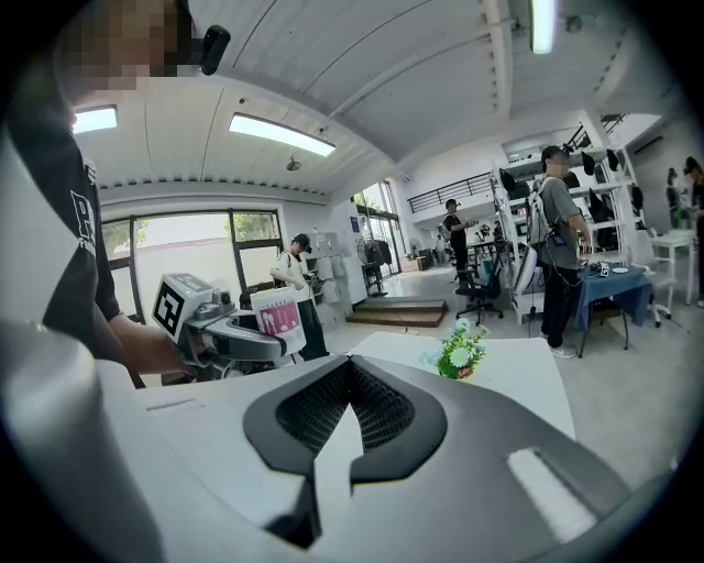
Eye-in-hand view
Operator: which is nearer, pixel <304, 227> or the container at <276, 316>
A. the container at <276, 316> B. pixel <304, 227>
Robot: A. the container at <276, 316>
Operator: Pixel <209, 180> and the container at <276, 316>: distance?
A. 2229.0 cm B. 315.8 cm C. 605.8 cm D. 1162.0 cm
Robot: B. 315.8 cm
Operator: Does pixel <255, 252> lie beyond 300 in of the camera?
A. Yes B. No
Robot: B. No
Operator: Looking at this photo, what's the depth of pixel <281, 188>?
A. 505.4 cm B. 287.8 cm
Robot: B. 287.8 cm
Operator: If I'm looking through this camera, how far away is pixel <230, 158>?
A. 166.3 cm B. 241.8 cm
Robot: A. 166.3 cm
